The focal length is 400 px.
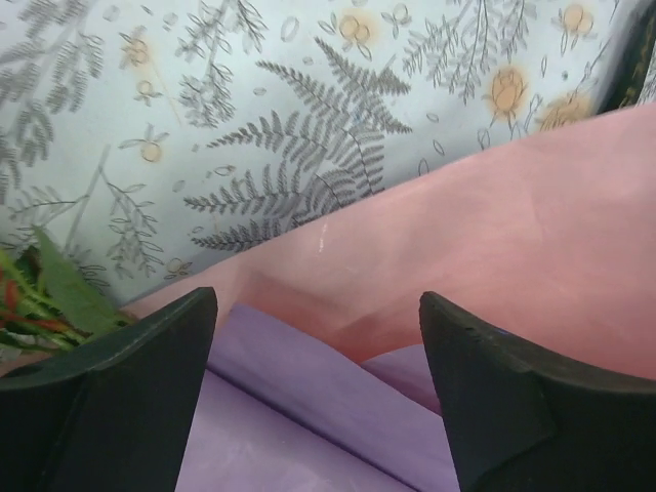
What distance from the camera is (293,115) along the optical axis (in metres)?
0.187

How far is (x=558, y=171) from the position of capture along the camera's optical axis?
0.164 m

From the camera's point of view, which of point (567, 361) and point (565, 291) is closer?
point (567, 361)

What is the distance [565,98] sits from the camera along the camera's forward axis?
0.662ft

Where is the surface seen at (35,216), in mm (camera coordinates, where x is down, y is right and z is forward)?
(-15, -133, 185)

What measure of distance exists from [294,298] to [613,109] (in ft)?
0.619

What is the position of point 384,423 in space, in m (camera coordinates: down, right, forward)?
(0.096, 0.036, 0.222)

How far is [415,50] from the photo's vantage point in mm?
186

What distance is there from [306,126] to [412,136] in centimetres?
5.2

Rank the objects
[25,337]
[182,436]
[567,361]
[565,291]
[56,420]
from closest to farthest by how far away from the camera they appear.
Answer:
[56,420]
[567,361]
[182,436]
[25,337]
[565,291]

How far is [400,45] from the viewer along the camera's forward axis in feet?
0.604

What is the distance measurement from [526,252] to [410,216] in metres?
0.058

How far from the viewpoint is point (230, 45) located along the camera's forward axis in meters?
0.175

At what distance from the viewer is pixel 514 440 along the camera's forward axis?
0.255 feet

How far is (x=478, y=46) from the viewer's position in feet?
0.619

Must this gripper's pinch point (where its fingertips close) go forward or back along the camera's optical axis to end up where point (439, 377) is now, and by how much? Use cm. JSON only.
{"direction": "back", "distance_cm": 2.4}

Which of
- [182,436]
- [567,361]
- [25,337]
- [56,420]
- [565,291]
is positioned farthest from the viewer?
[565,291]

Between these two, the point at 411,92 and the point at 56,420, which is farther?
the point at 411,92

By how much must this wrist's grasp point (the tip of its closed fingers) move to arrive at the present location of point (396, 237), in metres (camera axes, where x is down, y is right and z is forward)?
(-0.024, 0.036, 0.032)

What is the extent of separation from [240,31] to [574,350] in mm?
219

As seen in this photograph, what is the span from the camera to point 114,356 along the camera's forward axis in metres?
0.083

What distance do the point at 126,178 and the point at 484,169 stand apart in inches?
6.25

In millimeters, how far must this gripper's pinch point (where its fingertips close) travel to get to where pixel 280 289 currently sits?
49

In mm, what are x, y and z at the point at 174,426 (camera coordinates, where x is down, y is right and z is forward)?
(49, -40, 110)

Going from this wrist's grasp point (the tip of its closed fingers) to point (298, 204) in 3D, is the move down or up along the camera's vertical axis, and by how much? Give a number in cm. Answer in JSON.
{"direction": "up", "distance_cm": 4.0}

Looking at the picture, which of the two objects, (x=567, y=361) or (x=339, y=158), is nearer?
(x=567, y=361)

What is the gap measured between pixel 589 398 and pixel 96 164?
0.649ft
